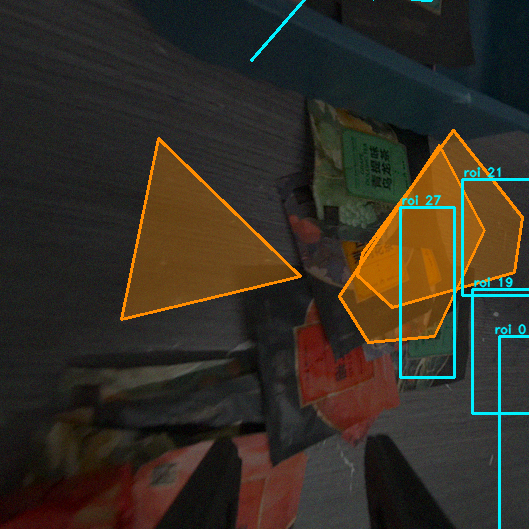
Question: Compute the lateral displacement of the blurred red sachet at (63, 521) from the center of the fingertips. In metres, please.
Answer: 0.069 left

